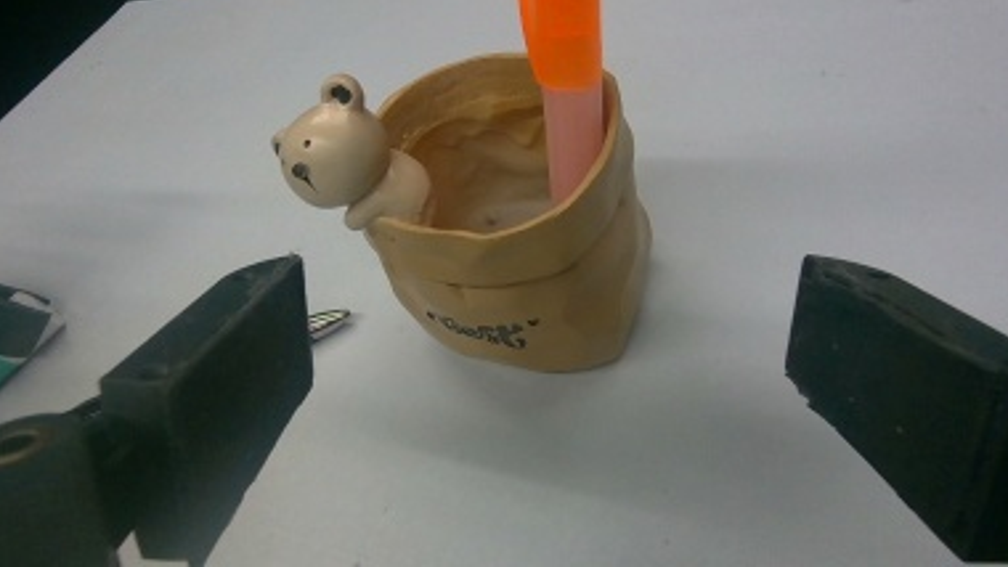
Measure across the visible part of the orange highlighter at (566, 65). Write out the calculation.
Actual size ≈ 1.4 cm
Edge pixels: (533, 67), (600, 65)
Apparent size = sqrt((600 - 533)^2 + (67 - 65)^2) = 67 px
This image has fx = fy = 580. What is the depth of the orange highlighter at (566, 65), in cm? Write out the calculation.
Distance = focal length * actual size / apparent size = 580 * 1.4 / 67 = 12.1 cm
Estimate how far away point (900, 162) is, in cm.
18.7
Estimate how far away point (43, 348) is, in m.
0.286
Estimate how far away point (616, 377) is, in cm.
17.7
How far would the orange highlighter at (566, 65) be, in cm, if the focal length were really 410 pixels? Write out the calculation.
Distance = focal length * actual size / apparent size = 410 * 1.4 / 67 = 8.6 cm
